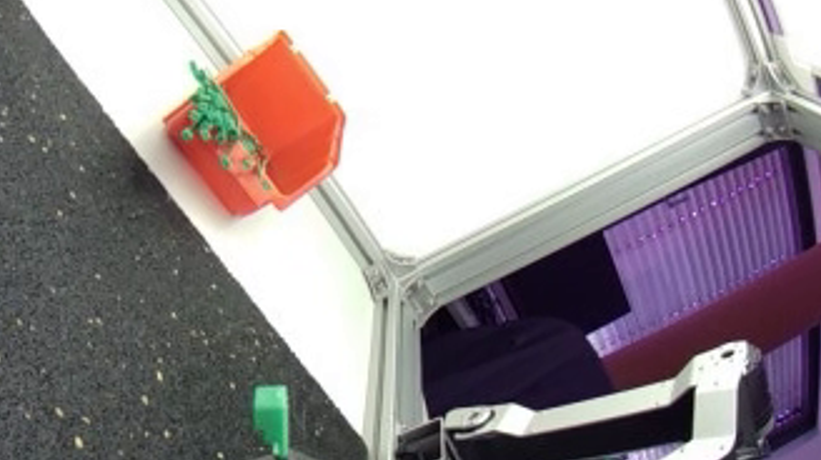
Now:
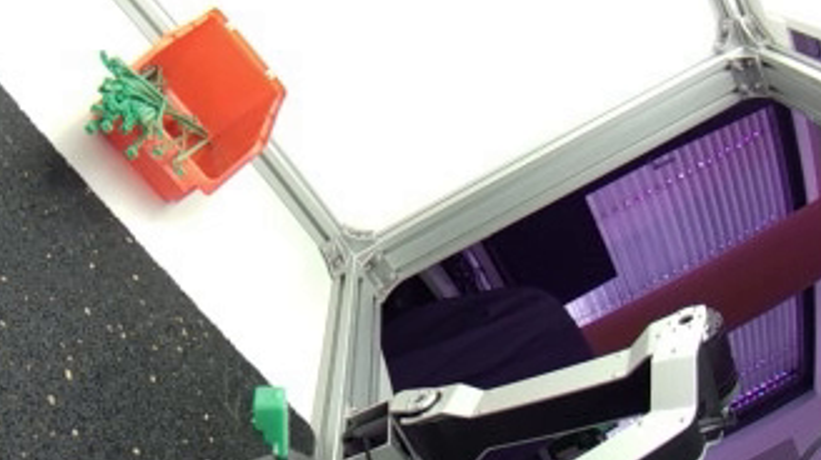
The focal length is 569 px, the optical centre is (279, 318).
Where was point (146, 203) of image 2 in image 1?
[216, 216]
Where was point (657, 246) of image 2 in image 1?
[669, 282]
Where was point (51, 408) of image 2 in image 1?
[145, 408]
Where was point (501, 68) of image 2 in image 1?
[545, 105]
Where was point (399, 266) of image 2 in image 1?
[438, 292]
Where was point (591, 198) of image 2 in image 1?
[608, 234]
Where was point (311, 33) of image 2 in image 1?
[367, 61]
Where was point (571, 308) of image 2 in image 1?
[592, 339]
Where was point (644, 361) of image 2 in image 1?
[687, 391]
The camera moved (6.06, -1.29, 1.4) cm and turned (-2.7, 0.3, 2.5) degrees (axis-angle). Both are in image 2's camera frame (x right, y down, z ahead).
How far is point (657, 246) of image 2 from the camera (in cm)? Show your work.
Same point in image 1: (669, 282)
Lens distortion: too large to triangulate
Estimated depth ≈ 246.0 cm
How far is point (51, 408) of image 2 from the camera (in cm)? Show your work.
Same point in image 1: (145, 408)
Lens distortion: too large to triangulate
Estimated depth ≈ 34.0 cm
